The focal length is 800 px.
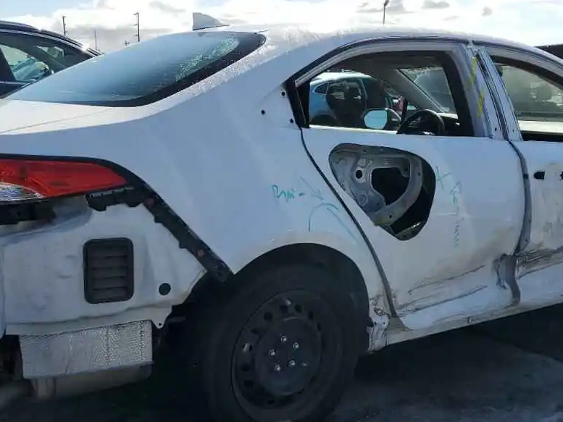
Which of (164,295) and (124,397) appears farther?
(124,397)

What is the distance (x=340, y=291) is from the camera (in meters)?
3.21

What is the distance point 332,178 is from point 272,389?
34.3 inches

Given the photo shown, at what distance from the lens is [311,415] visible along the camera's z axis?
3244 millimetres

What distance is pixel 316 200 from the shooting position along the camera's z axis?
308 cm

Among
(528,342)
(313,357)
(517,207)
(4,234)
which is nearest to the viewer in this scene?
(4,234)

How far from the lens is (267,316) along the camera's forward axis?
3049 millimetres

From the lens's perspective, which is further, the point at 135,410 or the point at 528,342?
the point at 528,342

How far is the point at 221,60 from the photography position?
3.19 m

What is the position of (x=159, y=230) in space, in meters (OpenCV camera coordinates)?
(-0.42, 0.07, 2.72)

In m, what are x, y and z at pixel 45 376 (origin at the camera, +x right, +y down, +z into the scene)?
(-0.80, 0.56, 2.69)

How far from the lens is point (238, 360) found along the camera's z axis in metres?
3.01

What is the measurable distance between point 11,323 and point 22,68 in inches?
196

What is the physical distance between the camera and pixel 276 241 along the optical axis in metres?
2.94

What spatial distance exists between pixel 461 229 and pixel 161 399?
1.59 m

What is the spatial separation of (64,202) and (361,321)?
136 centimetres

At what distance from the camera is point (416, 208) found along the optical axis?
11.4 ft

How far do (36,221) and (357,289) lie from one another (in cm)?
135

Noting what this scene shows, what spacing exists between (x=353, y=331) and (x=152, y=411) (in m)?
1.01

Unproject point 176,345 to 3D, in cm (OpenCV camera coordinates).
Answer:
(-40, 52, 304)

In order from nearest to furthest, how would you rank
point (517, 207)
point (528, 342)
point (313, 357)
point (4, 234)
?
point (4, 234)
point (313, 357)
point (517, 207)
point (528, 342)

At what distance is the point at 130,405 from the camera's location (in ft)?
11.9

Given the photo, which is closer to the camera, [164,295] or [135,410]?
[164,295]
